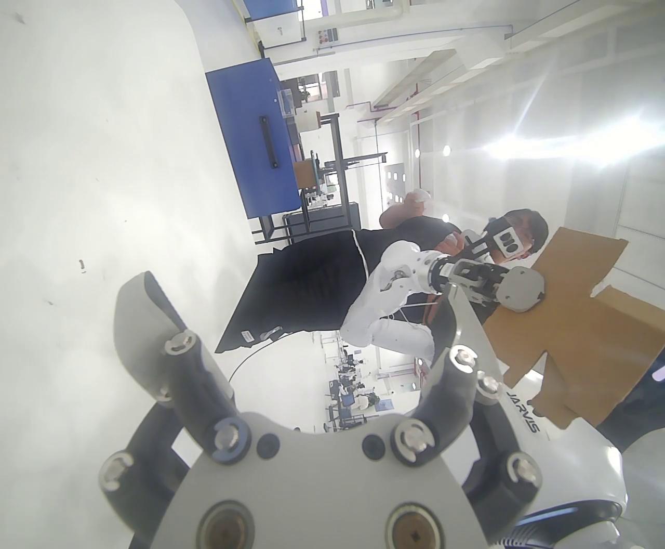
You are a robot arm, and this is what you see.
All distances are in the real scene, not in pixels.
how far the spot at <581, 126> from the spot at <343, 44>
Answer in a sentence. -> My estimate is 15.5ft.
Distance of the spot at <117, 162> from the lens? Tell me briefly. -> 0.9ft from the camera.
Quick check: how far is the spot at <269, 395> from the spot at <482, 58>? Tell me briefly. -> Close to 22.1ft.
